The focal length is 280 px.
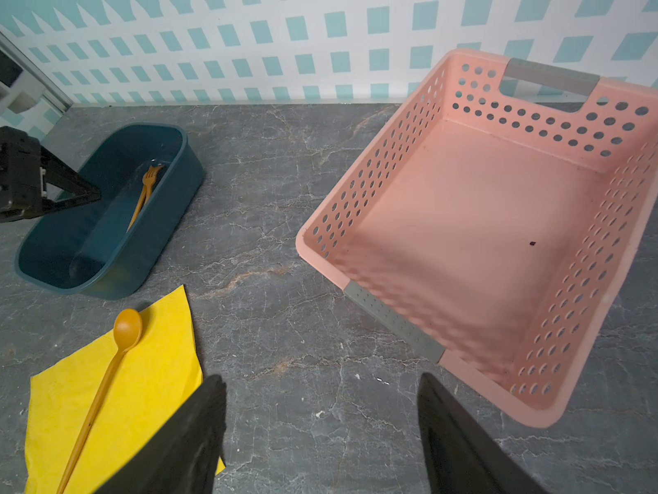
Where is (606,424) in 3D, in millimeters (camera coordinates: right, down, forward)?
(212, 127, 224)

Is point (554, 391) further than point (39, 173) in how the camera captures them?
No

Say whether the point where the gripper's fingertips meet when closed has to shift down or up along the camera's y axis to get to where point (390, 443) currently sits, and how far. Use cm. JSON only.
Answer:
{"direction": "down", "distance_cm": 10.9}

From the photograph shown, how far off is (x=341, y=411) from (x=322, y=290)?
0.110 metres

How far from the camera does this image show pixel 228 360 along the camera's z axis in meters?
0.297

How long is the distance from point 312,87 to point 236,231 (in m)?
0.281

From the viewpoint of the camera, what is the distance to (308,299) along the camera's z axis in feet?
1.016

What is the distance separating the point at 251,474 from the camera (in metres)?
0.250

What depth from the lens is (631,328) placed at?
24.5cm

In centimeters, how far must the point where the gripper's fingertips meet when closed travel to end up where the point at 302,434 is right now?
19.7

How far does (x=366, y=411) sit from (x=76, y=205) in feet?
1.189

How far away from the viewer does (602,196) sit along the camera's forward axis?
0.924 feet

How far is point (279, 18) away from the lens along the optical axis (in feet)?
1.290

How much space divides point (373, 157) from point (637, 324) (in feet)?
0.870

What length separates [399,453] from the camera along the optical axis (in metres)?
0.239

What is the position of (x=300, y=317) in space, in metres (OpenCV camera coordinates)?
(-0.032, 0.071, 0.303)

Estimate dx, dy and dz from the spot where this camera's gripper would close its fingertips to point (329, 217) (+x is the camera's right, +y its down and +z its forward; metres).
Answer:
(0.004, -0.074, 0.175)

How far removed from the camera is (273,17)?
0.393m

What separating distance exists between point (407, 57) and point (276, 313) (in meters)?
0.382

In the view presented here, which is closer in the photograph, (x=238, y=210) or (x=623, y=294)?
(x=623, y=294)

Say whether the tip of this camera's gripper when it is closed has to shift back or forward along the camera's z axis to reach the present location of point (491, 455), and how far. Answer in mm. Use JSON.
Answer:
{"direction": "back", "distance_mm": 31}

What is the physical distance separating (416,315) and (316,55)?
39.3 cm

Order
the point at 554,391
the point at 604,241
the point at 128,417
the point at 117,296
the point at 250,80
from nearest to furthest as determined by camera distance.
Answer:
the point at 554,391, the point at 604,241, the point at 128,417, the point at 117,296, the point at 250,80

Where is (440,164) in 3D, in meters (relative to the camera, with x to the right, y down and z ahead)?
(0.138, -0.097, 0.348)

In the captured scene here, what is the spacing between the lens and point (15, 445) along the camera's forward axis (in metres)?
0.300

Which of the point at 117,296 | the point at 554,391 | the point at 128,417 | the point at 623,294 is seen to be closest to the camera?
the point at 554,391

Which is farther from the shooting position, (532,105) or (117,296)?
(117,296)
